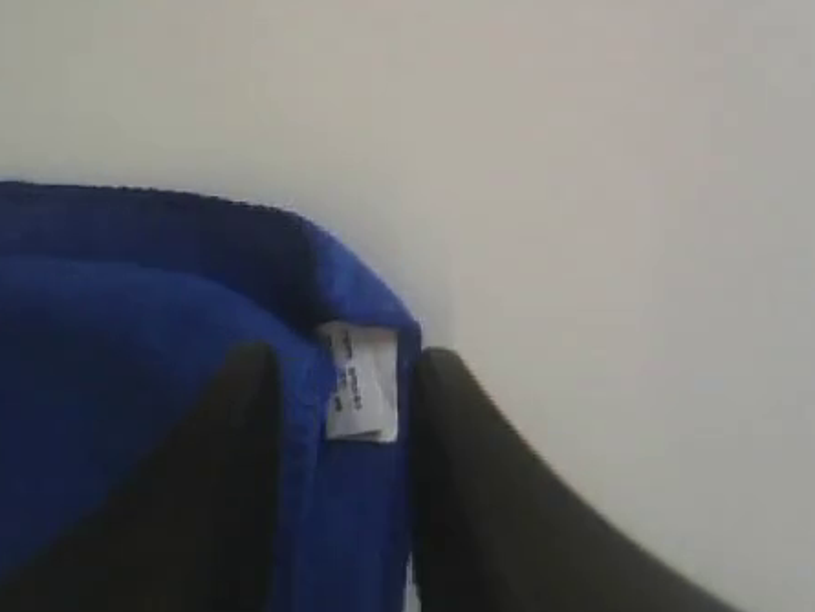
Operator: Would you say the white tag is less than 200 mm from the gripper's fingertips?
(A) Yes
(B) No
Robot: A
